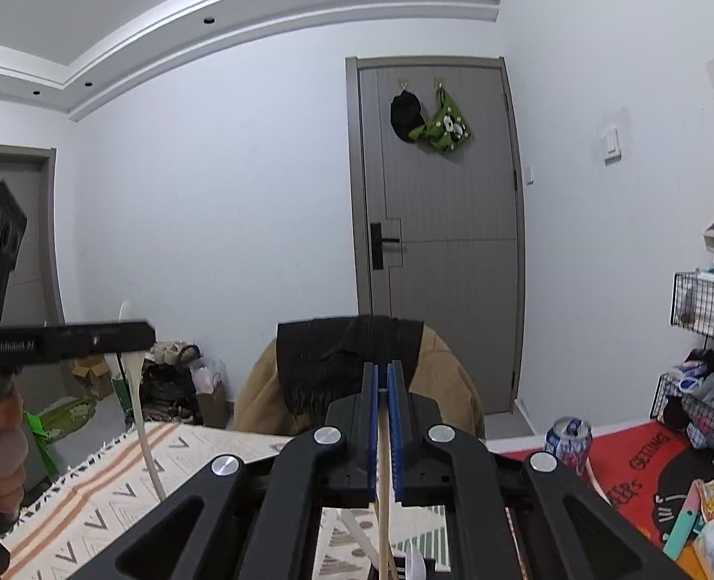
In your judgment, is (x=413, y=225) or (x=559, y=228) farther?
(x=413, y=225)

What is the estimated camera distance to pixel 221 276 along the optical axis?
5.926ft

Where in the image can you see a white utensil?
[415, 571]

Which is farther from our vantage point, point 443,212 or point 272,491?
point 443,212

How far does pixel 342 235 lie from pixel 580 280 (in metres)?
1.145

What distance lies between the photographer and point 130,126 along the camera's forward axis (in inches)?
67.98

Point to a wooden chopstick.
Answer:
(384, 525)

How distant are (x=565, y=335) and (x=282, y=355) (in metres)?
1.091

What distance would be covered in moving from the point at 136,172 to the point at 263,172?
39.34 inches

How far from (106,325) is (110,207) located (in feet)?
7.991

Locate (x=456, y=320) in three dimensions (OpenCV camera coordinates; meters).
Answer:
(0.526, 0.161, 1.695)

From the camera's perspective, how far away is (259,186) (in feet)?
5.554

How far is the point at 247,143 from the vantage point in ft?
5.444

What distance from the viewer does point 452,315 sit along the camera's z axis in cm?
169.4

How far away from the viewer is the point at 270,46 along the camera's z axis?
5.058ft

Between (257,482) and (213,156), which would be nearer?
(257,482)

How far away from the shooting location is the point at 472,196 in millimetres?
1571

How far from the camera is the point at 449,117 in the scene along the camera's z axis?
1.448 metres

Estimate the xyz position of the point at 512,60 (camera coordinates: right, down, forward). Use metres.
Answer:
(0.797, -1.216, 1.294)
